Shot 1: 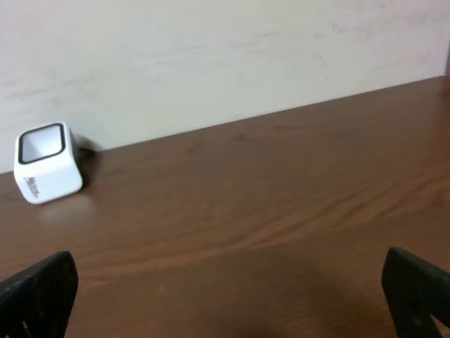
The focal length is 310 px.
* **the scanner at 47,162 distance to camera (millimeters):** 442
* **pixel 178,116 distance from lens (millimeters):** 573
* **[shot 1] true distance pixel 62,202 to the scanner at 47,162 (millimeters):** 63
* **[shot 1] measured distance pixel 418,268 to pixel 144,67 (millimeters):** 521
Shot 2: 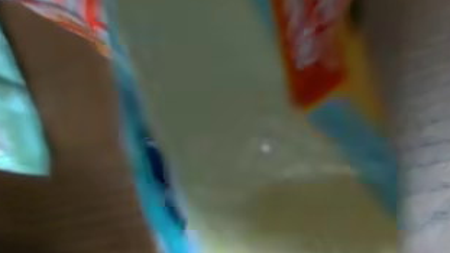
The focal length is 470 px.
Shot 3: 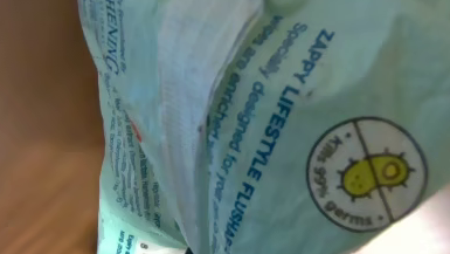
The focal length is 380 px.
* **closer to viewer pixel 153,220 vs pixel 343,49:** pixel 343,49
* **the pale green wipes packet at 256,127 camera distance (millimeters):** 62
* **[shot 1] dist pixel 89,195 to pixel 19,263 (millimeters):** 130
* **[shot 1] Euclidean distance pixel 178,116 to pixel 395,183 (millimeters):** 379
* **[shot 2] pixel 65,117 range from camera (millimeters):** 229
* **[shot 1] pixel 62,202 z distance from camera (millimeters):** 458
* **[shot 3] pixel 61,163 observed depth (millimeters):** 114
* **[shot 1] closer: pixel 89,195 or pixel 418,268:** pixel 418,268
